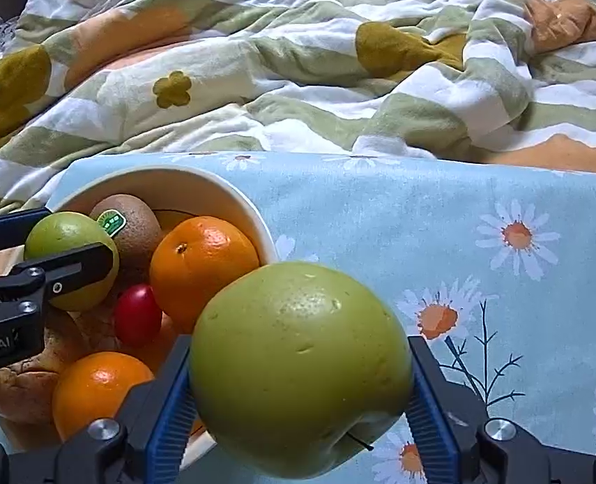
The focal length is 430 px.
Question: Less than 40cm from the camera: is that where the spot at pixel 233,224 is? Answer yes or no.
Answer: Yes.

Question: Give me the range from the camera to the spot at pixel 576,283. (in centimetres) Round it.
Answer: 21cm.

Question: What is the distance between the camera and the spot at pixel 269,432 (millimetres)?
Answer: 84mm.

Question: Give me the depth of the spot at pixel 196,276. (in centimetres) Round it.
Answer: 20cm.

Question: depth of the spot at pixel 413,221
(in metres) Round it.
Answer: 0.25m.

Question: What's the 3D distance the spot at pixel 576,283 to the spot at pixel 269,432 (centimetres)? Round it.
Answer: 21cm.

